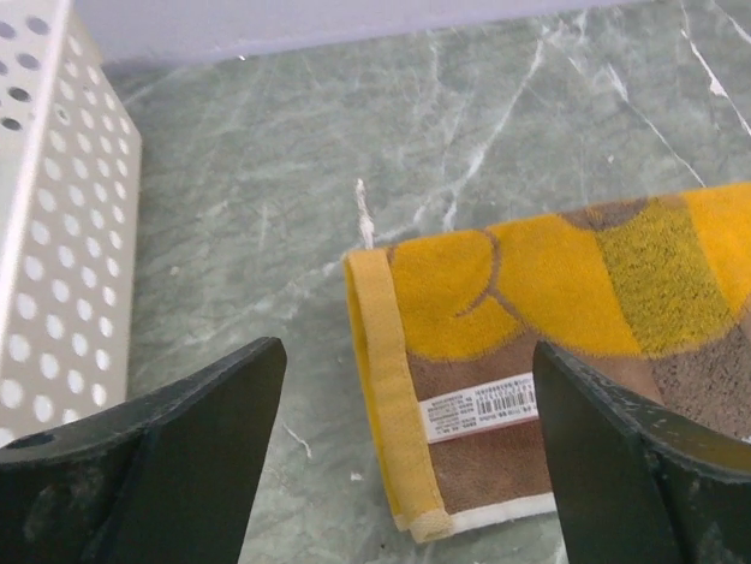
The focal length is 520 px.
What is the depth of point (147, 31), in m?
0.32
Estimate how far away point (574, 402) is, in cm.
10.7
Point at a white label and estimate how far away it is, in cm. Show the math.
Pixel: (494, 405)
Endpoints: (474, 388), (485, 430)
Size in the image = √((485 − 474)² + (430 − 388)²) = 43 px
Physical size ≈ 1.7 cm
Distance = focal length × physical size ÷ size in the image = 520 × 1.7 ÷ 43 = 20.6 cm
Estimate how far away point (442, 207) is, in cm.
27.0
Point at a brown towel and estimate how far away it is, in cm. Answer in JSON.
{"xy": [741, 295], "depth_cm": 23.1}
